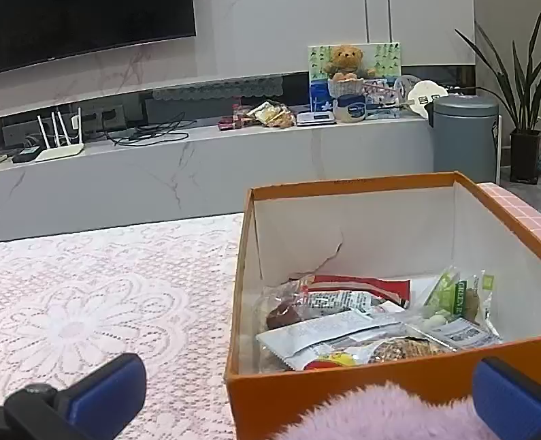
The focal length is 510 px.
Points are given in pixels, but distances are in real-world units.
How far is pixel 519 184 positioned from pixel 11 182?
208.2cm

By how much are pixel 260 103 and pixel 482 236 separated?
5.843 feet

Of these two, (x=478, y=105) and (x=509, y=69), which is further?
(x=509, y=69)

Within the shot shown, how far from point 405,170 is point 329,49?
1.899 feet

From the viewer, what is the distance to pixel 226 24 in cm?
194.5

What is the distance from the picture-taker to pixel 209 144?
186.5 cm

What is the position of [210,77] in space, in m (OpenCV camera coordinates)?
(-0.249, -0.581, 2.024)

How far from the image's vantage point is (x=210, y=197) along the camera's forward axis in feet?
6.347

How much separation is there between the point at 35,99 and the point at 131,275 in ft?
5.702

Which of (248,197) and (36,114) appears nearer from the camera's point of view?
(248,197)

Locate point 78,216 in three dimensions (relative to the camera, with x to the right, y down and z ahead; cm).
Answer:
(-76.1, -1.9, 192.6)

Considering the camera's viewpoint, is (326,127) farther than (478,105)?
Yes

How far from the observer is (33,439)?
0.073 meters

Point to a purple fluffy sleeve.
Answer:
(374, 433)

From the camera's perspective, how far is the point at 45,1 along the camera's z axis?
177.9 cm

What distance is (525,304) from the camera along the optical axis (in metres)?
0.342

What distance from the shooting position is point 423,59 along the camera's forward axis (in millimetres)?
2027

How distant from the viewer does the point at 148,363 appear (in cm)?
43.7
